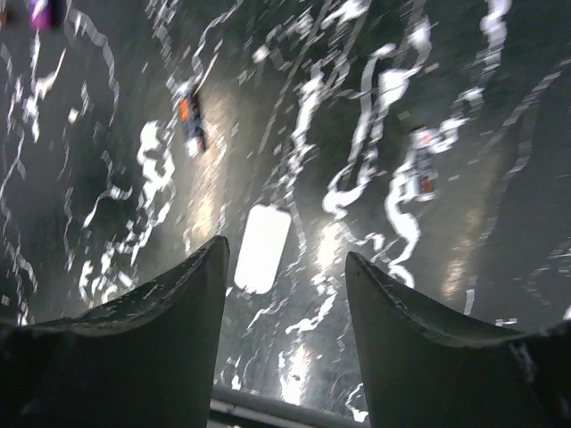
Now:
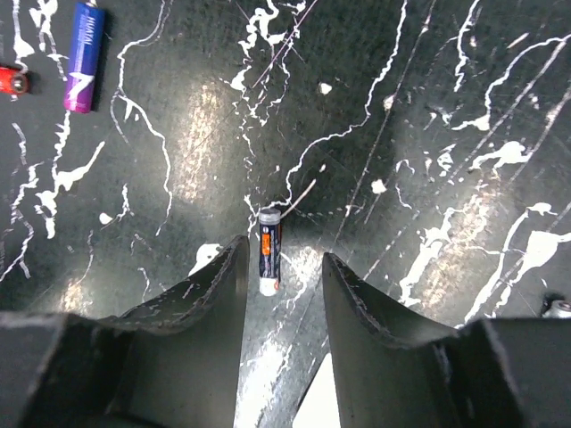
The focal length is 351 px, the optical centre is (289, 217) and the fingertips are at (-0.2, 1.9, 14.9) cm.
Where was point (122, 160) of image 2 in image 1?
[78, 66]
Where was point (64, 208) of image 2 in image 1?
[44, 109]
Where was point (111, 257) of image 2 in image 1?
[82, 146]
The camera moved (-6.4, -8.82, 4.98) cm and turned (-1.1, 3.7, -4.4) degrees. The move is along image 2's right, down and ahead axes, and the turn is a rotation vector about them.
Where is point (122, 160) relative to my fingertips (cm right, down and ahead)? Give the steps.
Same point in image 1: (78, 66)
Lens distortion: small
With the camera's turn undone = (78, 66) rotated by (1.1, -3.7, 4.4) degrees = (57, 34)
Shift in y = 34 − 160 = -126 px
Pixels from centre = 34 − 217 = -183 px
Depth = (focal length × move down − pixels from centre × move ahead) ÷ shift = (351 × (-8.82) − (-183) × 4.98) ÷ (-126) = (-3095.82 − (-911.34)) ÷ (-126) = -2184.48 ÷ (-126) = 17.3 cm
Right of the camera = (x − centre x) × depth ÷ focal length = (122 − 289) × 17.3 ÷ 351 = -8.2 cm
Down from the camera = (y − centre y) × depth ÷ focal length = (160 − 217) × 17.3 ÷ 351 = -2.8 cm
From the fingertips = (right, down, depth) − fingertips = (-8.2, -2.8, 17.3) − (-0.2, 1.9, 14.9) = (-8.0, -4.7, 2.4) cm
If I closed now, would that point be between the fingertips? no
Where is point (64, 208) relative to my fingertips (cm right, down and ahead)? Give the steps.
Same point in image 1: (44, 109)
Lens distortion: small
With the camera's turn undone = (44, 109) rotated by (1.1, -3.7, 4.4) degrees = (17, 76)
Shift in y = 76 − 208 = -132 px
Pixels from centre = 76 − 217 = -141 px
Depth = (focal length × move down − pixels from centre × move ahead) ÷ shift = (351 × (-8.82) − (-141) × 4.98) ÷ (-132) = (-3095.82 − (-702.18)) ÷ (-132) = -2393.64 ÷ (-132) = 18.1 cm
Right of the camera = (x − centre x) × depth ÷ focal length = (64 − 289) × 18.1 ÷ 351 = -11.6 cm
Down from the camera = (y − centre y) × depth ÷ focal length = (208 − 217) × 18.1 ÷ 351 = -0.5 cm
From the fingertips = (right, down, depth) − fingertips = (-11.6, -0.5, 18.1) − (-0.2, 1.9, 14.9) = (-11.4, -2.4, 3.2) cm
If I closed now, would that point be between the fingertips? no
